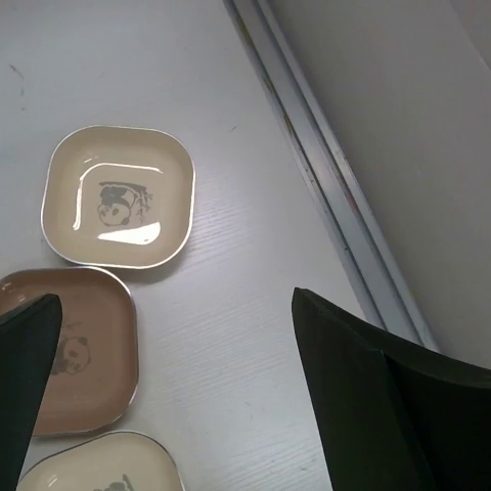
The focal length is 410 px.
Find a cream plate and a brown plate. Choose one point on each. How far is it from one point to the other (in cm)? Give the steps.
Cream plate: at (121, 183), depth ≈ 42.6 cm
Brown plate: at (93, 378), depth ≈ 37.6 cm
Gap across the image ≈ 19.1 cm
Depth gap = 42.6 - 37.6 = 5.0 cm
Total distance = √(gap across the image² + depth gap²) = √(19.1² + 5.0²) = 19.7 cm
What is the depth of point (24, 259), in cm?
40.2
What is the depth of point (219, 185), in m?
0.431
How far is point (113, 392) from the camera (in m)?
0.372
